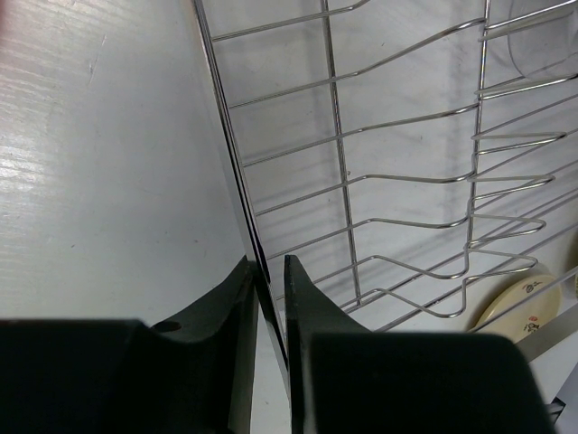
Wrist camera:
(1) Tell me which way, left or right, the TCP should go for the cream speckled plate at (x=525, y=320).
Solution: Right
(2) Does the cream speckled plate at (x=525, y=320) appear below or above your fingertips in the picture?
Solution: Below
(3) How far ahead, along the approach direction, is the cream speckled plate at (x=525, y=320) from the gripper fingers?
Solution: Around 102mm
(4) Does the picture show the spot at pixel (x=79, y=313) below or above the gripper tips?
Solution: Below
